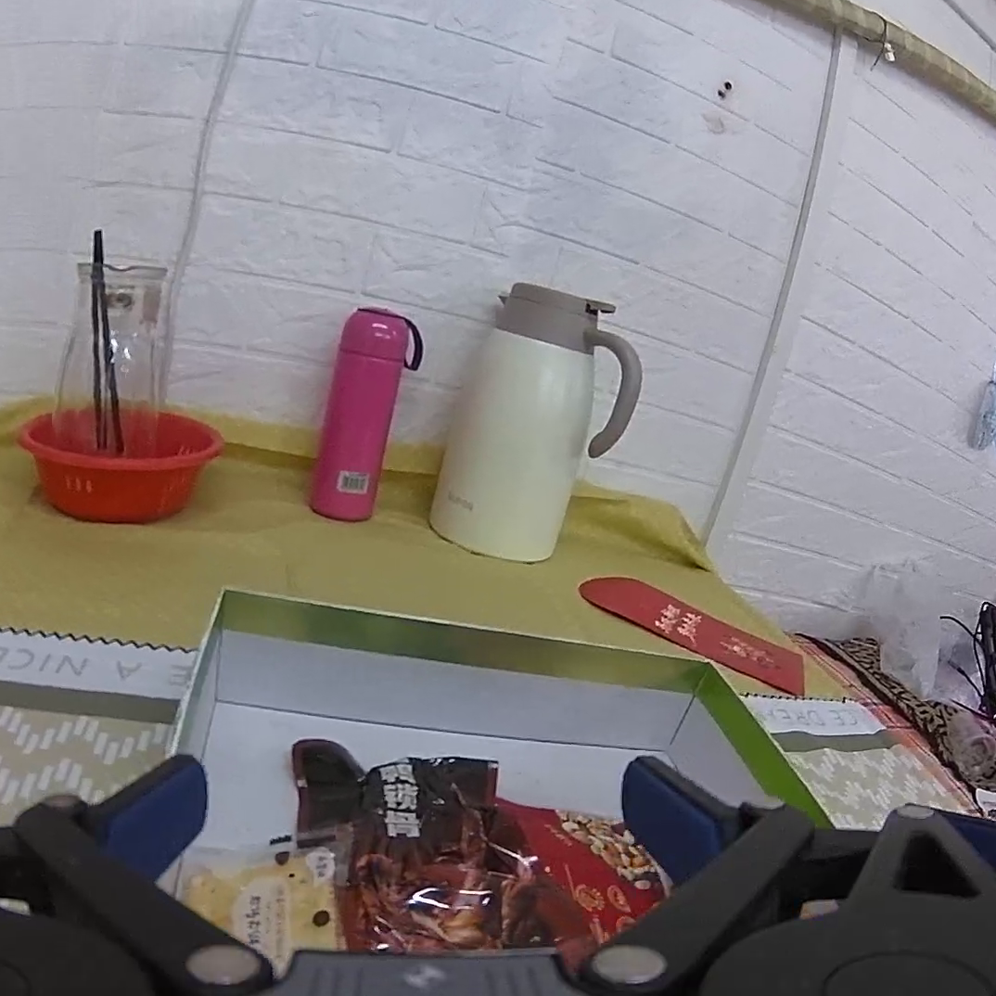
Q1. Estimate the true distance between the red bowl @ (x=85, y=487) and the red envelope @ (x=632, y=600). (Unit: inches) Return JSON.
A1. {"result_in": 19}

Q2. depth of the pink flask @ (x=374, y=336)
(Unit: inches) Return JSON.
A2. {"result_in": 23}

Q3. What's the depth of the red envelope @ (x=632, y=600) in this frame (inches)? Return JSON.
A3. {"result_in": 25}

